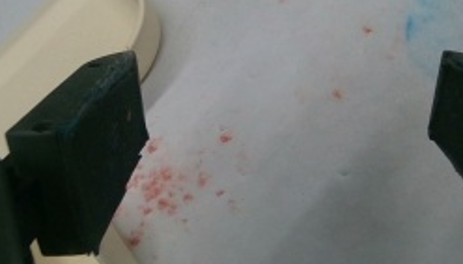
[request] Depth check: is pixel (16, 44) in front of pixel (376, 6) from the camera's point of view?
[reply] No.
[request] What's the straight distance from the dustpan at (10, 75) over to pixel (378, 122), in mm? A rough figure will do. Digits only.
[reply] 192
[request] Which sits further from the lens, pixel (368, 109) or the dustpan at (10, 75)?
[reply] dustpan at (10, 75)
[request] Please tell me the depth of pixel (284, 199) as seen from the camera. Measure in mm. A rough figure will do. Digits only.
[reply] 140
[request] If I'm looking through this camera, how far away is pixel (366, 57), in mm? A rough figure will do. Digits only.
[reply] 147
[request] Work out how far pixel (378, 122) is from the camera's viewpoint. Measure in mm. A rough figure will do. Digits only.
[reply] 137
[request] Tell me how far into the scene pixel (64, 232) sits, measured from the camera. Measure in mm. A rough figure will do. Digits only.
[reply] 83
